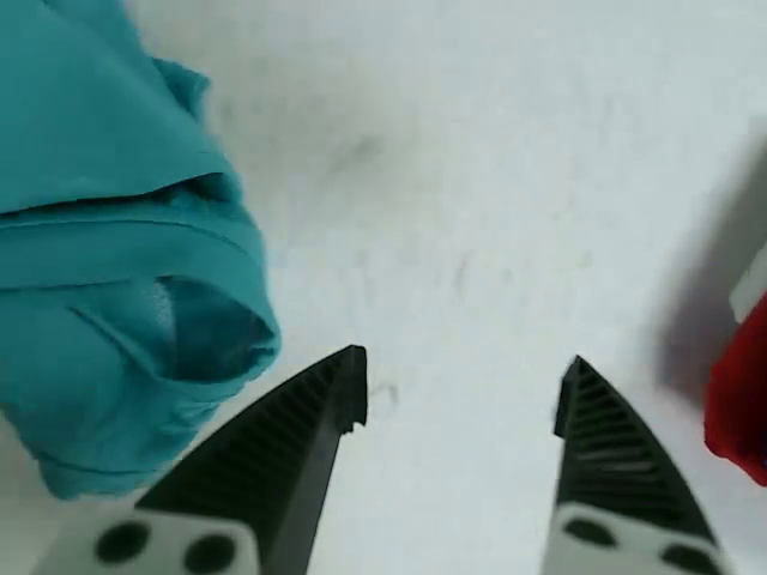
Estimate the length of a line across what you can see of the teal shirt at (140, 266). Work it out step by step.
Physical size: about 14.8 cm
Endpoints: (140, 44), (140, 484)
Size in pixels = 484 - 44 = 440 px
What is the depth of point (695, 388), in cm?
21.0
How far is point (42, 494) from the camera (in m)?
0.204
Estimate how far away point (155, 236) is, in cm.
15.6
